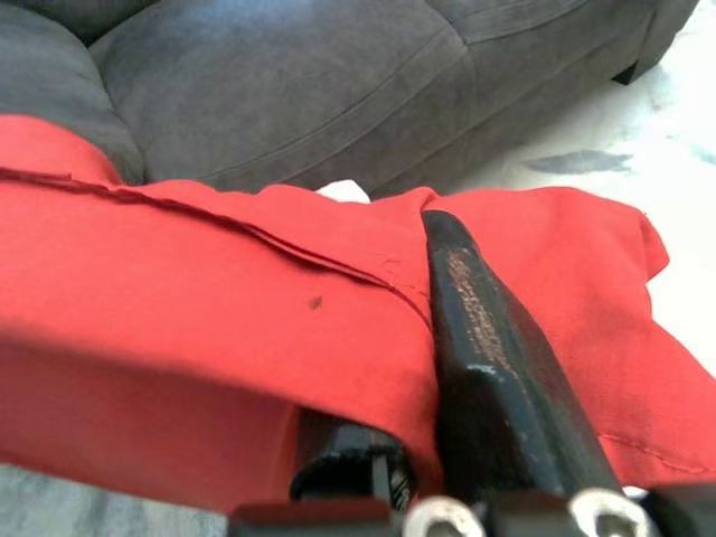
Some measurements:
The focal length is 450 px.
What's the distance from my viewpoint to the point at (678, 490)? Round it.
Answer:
About 5 centimeters
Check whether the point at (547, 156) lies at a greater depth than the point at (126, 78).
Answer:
Yep
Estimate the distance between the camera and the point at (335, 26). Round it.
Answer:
About 67 centimeters
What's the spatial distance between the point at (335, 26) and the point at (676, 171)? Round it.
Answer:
About 78 centimeters
